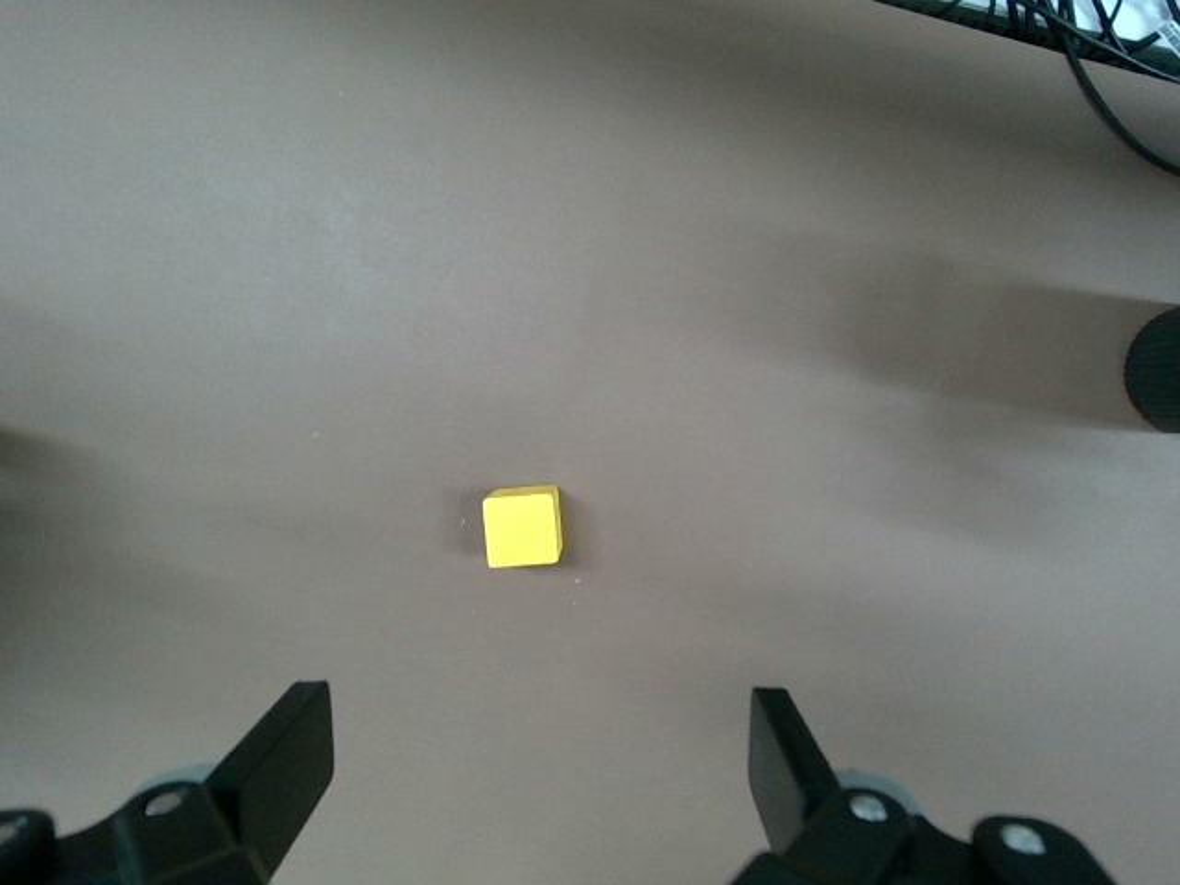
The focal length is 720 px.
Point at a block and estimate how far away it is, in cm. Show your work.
Location: (522, 517)
Endpoints: (519, 489), (525, 564)
Size in the image = √((525 − 519)² + (564 − 489)²) = 75 px
Physical size ≈ 5.2 cm
Depth = focal length × physical size ÷ size in the image = 720 × 5.2 ÷ 75 = 49.9 cm
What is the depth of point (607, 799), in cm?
55.9
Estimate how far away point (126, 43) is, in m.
0.528
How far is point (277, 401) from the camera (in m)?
0.544
